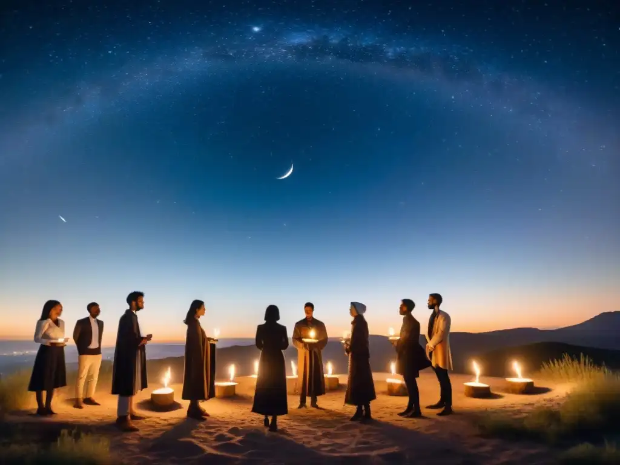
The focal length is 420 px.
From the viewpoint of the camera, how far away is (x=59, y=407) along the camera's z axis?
9445 mm

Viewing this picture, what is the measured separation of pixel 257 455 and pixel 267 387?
5.42ft

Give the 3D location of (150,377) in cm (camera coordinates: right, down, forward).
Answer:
(-714, 649, 1891)

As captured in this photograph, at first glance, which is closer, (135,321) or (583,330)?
(135,321)

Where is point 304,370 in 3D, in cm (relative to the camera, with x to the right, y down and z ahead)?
(-14, 336, 1030)

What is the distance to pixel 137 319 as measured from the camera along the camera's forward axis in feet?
28.7

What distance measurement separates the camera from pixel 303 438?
7.48 meters

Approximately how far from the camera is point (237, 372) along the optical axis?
2600 cm

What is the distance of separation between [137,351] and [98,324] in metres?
2.49

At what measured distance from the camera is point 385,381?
14.4 m

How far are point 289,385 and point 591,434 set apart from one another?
766 cm

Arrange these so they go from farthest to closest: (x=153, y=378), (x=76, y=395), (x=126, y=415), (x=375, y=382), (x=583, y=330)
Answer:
(x=583, y=330)
(x=153, y=378)
(x=375, y=382)
(x=76, y=395)
(x=126, y=415)

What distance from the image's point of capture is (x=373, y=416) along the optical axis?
9109mm

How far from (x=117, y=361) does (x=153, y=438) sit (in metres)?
1.84

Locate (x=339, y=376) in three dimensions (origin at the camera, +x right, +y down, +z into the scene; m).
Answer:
(1.18, 5.66, 16.64)

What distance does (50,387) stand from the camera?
873 cm

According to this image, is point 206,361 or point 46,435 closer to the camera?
point 46,435

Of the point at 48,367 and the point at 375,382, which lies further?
the point at 375,382

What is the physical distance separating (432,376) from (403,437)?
28.7 feet

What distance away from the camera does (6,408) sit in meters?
8.98

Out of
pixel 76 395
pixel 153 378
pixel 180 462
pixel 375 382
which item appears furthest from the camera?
pixel 153 378

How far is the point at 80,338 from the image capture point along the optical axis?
9945 millimetres

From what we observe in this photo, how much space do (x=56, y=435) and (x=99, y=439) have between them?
87 centimetres
